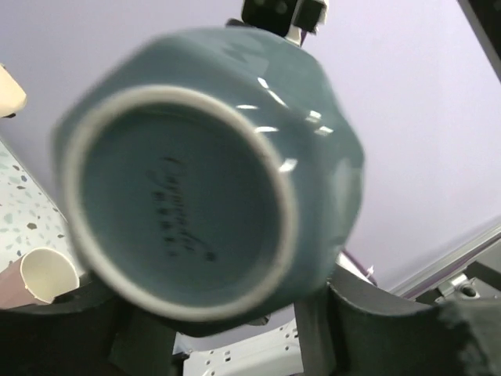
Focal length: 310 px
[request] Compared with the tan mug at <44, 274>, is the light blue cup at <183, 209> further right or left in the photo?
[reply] right
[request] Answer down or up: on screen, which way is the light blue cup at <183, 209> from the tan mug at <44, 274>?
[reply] up
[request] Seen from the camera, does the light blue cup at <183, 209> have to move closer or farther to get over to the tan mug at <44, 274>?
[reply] farther
